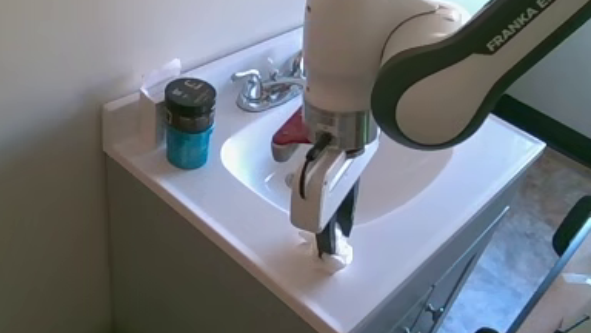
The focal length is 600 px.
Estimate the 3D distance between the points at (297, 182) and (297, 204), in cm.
2.5
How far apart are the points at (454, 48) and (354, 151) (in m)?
0.201
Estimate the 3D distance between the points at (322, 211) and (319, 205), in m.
0.015
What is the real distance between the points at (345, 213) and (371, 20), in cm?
28.8
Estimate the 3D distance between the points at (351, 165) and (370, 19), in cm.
18.6
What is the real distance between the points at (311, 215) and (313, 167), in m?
0.053
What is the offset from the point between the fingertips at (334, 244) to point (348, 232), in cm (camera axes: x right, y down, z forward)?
2.0, -1.5, 1.2
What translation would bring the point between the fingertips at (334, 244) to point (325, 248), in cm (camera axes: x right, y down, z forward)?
-1.7, 0.2, -3.9
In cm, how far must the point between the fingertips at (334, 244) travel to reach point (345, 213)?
4.3
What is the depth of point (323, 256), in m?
0.764
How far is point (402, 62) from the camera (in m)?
0.511
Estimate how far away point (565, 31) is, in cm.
47.0
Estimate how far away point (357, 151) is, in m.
0.672
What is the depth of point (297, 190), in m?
0.638
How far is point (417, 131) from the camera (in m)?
0.522
